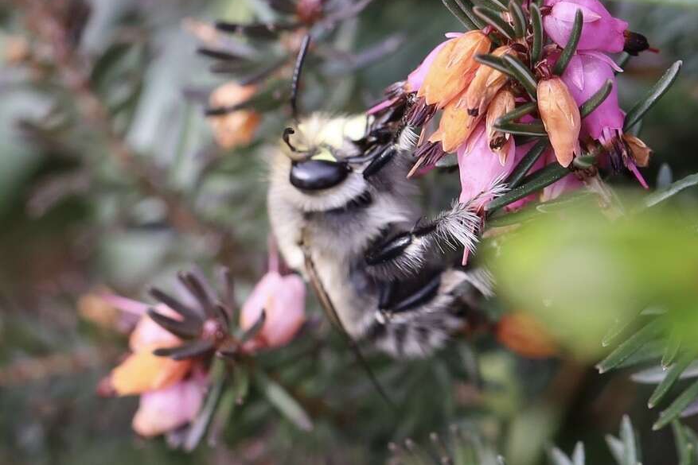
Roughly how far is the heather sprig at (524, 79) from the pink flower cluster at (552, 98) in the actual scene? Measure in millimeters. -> 2 mm
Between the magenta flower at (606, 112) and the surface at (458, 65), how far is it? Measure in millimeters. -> 8 mm
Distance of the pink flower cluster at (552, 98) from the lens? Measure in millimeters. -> 75 mm
